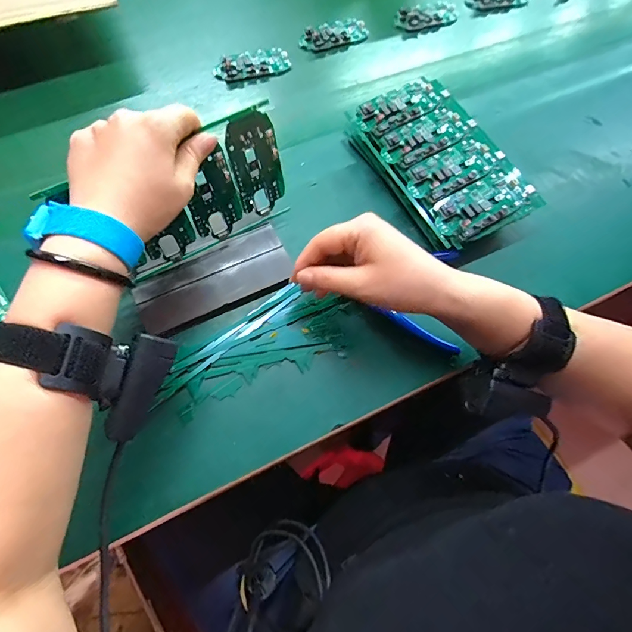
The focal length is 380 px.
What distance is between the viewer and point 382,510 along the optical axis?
387 millimetres

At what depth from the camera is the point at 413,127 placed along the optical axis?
416 mm

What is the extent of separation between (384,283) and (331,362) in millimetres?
104

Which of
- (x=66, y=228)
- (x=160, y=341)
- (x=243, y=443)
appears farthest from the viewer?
(x=243, y=443)

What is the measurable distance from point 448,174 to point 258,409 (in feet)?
0.970

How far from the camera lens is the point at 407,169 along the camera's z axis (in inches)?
15.70

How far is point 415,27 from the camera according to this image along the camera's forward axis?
0.539 meters

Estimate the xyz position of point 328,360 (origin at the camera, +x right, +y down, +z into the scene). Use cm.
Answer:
(1.0, 4.0, 35.5)

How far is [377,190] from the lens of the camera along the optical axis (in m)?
0.433

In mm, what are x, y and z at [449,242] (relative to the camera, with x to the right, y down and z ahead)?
(128, -72, 382)

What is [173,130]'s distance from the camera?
0.248 meters

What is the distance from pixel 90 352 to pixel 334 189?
0.315m

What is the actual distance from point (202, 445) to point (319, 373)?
0.386 feet

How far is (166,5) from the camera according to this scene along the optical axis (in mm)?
537

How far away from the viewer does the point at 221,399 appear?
0.330 metres

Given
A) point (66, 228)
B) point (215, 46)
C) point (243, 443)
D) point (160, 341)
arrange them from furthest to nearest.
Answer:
point (215, 46), point (243, 443), point (160, 341), point (66, 228)

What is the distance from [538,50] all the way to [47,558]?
763mm

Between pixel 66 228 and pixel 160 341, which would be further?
pixel 160 341

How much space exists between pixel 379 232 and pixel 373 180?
0.173m

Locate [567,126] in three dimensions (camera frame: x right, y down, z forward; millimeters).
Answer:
(311, -236, 492)

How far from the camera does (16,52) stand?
443mm

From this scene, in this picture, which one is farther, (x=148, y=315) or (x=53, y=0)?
(x=53, y=0)

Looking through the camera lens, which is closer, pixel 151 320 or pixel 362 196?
pixel 151 320
